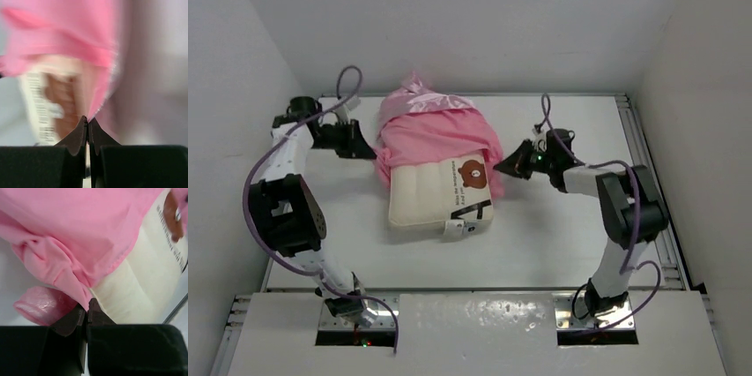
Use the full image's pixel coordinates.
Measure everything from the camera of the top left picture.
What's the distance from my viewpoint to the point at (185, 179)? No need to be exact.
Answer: About 3 centimeters from the camera.
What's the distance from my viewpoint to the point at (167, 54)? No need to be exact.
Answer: About 15 centimeters from the camera.
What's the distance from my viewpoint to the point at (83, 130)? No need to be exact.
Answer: About 10 centimeters from the camera.
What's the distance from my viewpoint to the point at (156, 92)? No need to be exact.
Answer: About 17 centimeters from the camera.
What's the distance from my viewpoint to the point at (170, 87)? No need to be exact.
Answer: About 16 centimeters from the camera.
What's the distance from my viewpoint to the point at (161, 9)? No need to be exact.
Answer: About 15 centimeters from the camera.
